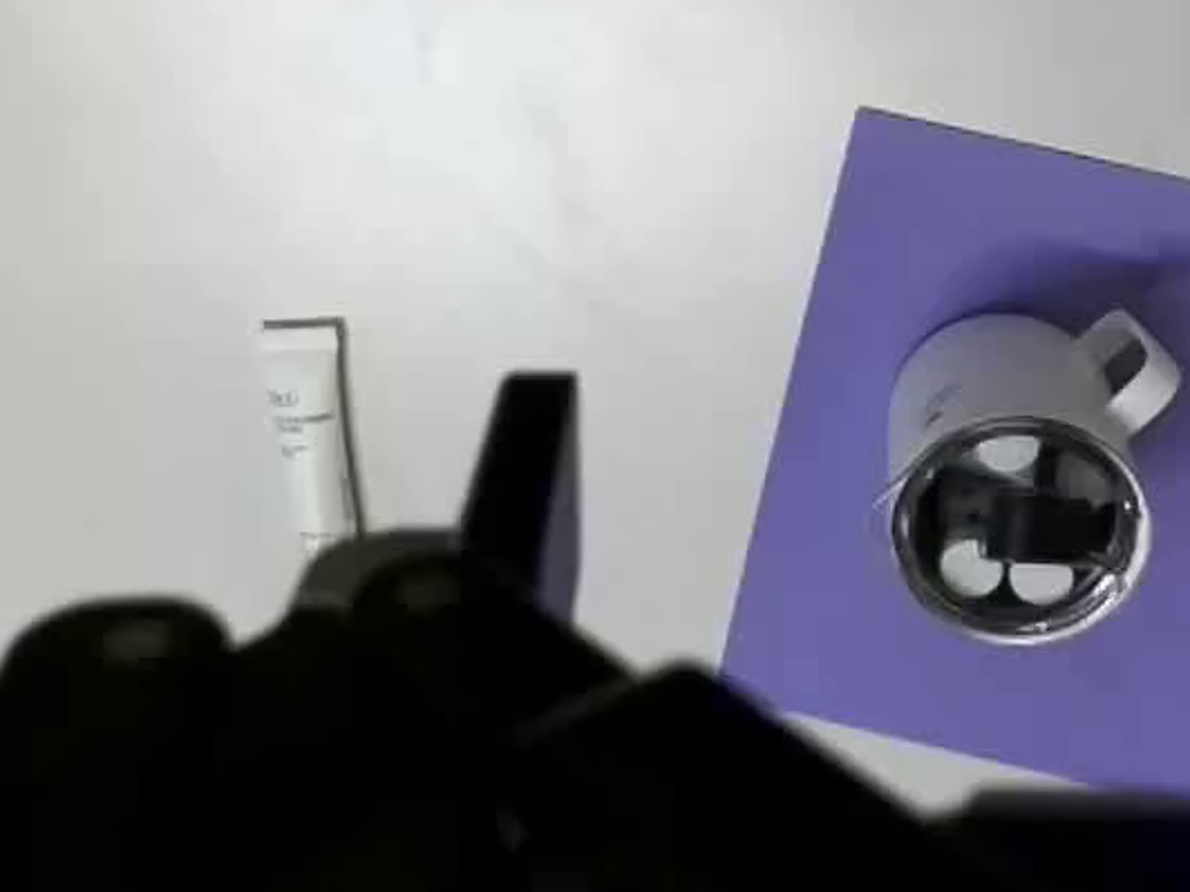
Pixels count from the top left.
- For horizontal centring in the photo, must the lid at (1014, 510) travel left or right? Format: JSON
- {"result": "left"}
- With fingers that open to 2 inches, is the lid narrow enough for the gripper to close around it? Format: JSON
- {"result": false}
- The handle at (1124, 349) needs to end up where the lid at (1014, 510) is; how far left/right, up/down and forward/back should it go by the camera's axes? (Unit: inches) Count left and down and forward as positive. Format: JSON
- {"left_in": 1.7, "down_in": 2.1, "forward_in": -1.1}
